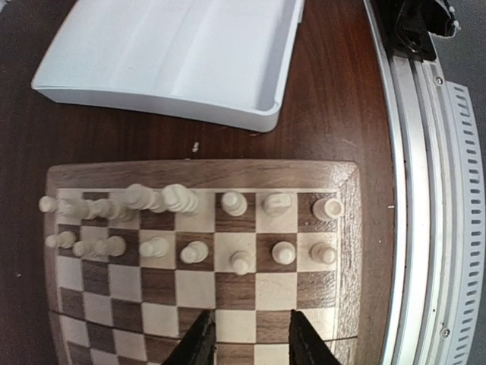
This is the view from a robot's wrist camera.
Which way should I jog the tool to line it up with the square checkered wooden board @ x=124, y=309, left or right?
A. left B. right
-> A
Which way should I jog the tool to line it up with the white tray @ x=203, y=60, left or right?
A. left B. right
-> A
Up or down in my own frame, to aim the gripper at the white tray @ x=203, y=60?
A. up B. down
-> A
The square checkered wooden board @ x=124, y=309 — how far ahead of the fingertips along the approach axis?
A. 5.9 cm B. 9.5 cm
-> A
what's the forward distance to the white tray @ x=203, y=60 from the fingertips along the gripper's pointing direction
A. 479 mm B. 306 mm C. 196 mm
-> C
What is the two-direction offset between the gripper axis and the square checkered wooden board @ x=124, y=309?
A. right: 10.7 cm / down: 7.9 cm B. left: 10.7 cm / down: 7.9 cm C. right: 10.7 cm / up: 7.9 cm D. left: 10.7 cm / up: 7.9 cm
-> B
